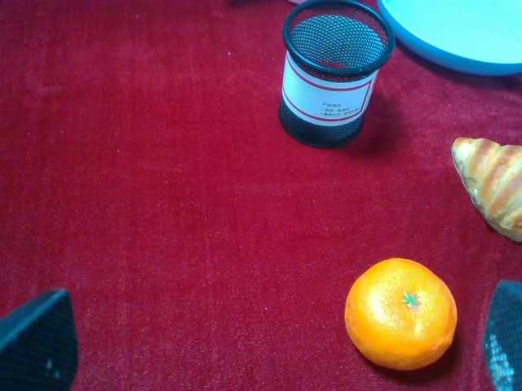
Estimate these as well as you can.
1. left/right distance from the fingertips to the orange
Right: 3.3in
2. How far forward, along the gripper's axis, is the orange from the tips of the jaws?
6.4in
